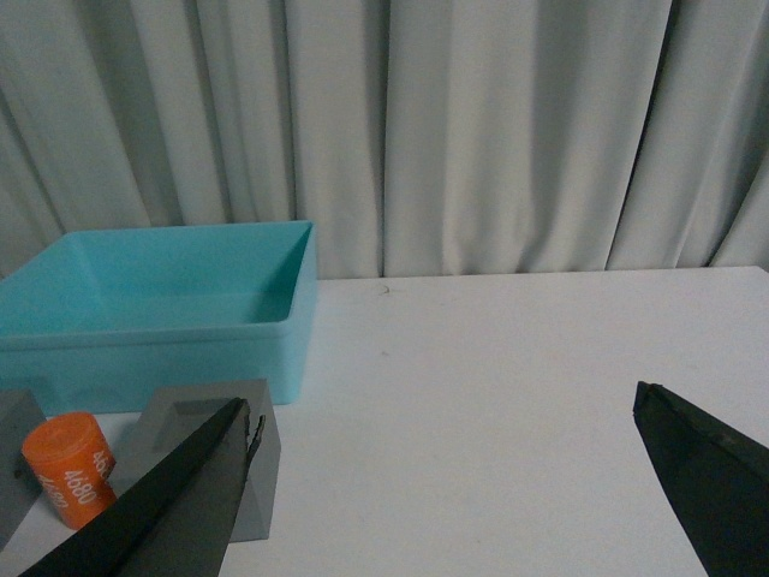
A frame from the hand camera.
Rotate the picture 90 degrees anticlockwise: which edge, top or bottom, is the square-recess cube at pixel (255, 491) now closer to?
bottom
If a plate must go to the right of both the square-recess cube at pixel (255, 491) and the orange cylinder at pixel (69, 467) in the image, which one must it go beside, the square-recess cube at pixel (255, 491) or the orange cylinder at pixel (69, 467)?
the square-recess cube
